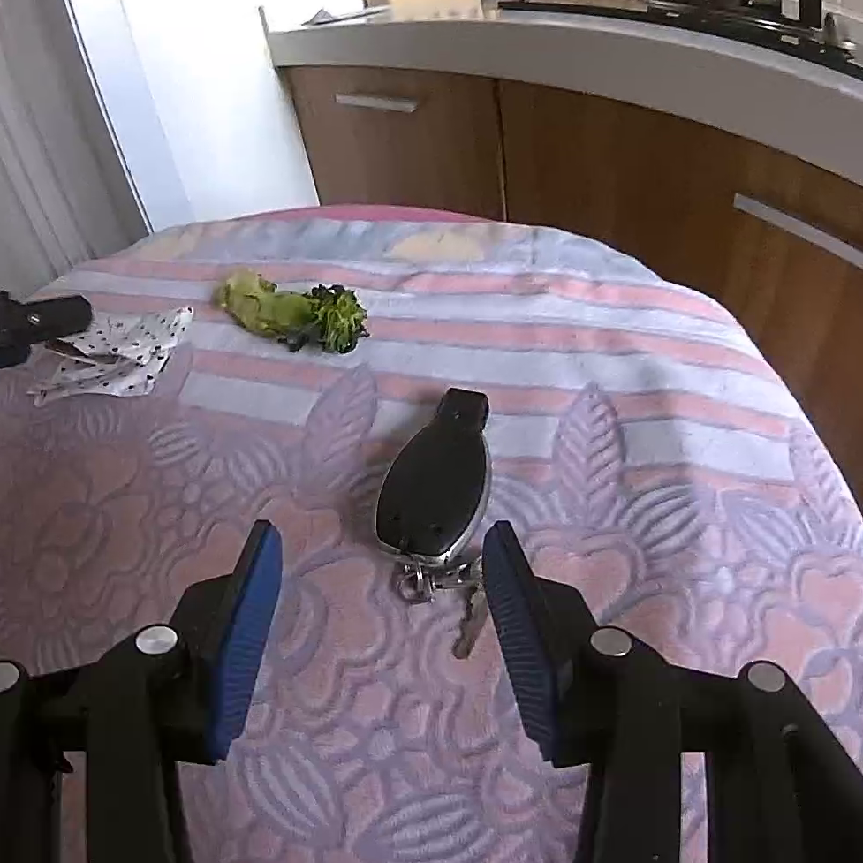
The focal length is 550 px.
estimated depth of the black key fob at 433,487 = 18.4 cm
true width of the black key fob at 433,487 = 3.5 cm
